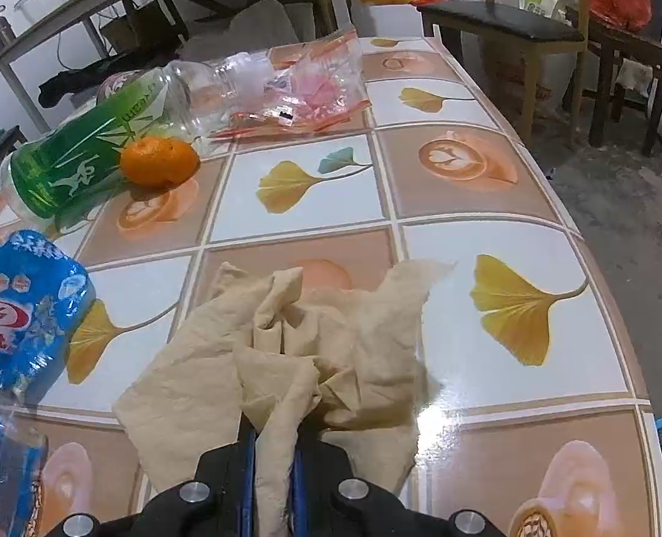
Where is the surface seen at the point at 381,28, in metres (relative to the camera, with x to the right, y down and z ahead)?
(0.263, -1.058, 1.423)

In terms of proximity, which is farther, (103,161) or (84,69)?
(84,69)

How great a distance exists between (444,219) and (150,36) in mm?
1967

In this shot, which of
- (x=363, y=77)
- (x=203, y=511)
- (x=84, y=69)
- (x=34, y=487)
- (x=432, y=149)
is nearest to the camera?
(x=203, y=511)

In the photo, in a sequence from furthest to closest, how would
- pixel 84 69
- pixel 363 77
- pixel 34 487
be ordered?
pixel 84 69 > pixel 363 77 > pixel 34 487

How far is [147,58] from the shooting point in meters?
1.105

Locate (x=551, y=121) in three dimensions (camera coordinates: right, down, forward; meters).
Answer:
(0.827, -0.567, 1.158)

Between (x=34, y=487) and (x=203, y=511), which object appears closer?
(x=203, y=511)

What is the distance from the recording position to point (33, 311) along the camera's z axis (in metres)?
0.150

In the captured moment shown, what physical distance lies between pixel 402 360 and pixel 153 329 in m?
0.120

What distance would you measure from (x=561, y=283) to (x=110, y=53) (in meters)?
2.019

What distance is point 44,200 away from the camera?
231 millimetres

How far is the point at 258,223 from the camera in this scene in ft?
0.655

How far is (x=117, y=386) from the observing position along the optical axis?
14.3 centimetres

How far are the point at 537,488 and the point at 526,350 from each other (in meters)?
0.052

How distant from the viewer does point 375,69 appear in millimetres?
335

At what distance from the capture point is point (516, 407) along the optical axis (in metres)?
0.116

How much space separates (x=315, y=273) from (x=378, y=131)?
130 mm

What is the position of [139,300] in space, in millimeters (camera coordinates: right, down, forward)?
(-97, 14, 176)

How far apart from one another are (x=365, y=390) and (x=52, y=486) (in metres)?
0.142

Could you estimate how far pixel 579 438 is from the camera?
0.104m

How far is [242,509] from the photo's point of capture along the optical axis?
0.217 feet
